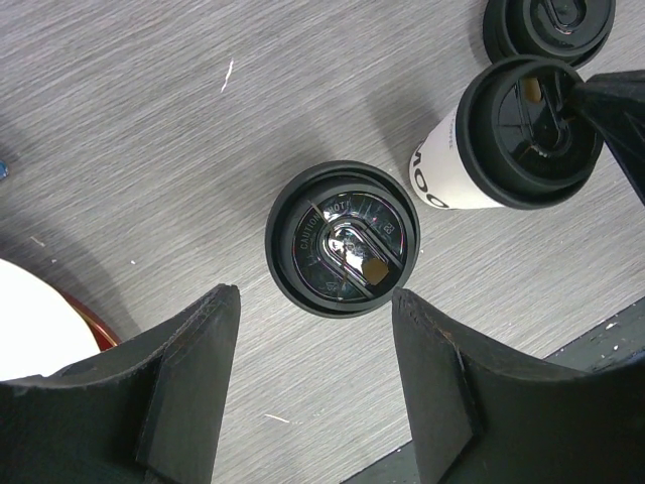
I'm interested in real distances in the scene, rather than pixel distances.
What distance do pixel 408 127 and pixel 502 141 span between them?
0.12 metres

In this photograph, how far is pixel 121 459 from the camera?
0.07 meters

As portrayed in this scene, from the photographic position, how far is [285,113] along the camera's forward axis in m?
0.30

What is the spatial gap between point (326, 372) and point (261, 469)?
0.11 metres

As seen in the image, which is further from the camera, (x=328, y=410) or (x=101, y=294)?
(x=328, y=410)

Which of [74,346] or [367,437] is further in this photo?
[367,437]

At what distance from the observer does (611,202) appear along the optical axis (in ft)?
1.25

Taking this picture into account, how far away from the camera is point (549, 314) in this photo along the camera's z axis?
15.50 inches

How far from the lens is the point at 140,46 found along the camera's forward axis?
27.6cm

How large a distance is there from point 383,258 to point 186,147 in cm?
17.6

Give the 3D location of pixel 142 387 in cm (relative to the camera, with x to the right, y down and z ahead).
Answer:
(-3.2, 2.5, 6.8)

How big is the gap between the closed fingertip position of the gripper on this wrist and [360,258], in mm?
70

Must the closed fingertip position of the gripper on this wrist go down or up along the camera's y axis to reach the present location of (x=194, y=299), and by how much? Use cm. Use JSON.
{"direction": "down", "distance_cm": 2.7}

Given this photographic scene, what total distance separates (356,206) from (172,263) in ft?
0.58

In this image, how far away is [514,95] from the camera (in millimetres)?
213

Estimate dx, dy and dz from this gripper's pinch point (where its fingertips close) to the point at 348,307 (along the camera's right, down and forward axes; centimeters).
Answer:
(1.7, 1.6, 6.5)

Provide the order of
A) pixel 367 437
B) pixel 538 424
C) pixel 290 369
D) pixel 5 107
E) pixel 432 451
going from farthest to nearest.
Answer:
1. pixel 367 437
2. pixel 290 369
3. pixel 5 107
4. pixel 432 451
5. pixel 538 424

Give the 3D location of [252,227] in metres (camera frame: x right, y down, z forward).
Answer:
(-0.057, -0.013, 0.318)

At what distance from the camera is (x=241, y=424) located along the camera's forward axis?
35.3 centimetres

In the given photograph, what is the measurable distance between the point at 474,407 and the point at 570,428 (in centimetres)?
2.3

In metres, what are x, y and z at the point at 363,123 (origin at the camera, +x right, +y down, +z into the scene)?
(0.032, -0.097, 0.318)

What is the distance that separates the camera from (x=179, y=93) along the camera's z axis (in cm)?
28.8

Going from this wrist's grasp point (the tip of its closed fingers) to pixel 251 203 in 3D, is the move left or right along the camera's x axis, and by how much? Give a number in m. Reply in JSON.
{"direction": "left", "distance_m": 0.054}

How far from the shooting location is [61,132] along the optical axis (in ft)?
0.91

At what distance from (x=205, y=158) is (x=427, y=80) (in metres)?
0.19

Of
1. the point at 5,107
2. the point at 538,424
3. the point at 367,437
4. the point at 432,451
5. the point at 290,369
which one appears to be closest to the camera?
the point at 538,424

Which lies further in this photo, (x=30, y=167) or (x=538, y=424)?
(x=30, y=167)
